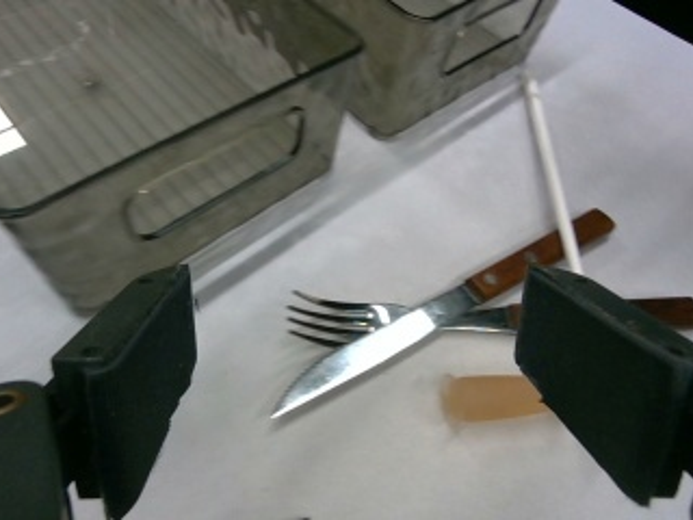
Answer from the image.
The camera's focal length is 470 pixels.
What's the depth to the spot at pixel column 269, row 427?
Close to 185 millimeters.

Is the spot at pixel column 237, row 488 set back farther from the camera than the spot at pixel column 161, row 111?
no

I'd like the distance from the camera to the spot at pixel column 115, row 178.
146 millimeters from the camera.

How far is the spot at pixel column 167, row 451 from where the picture was taken?
Roughly 174 millimeters from the viewpoint.

What is the depth separation between the spot at pixel column 195, row 152 and the spot at pixel column 154, row 230, the farther of the two?
Roughly 40 millimeters.

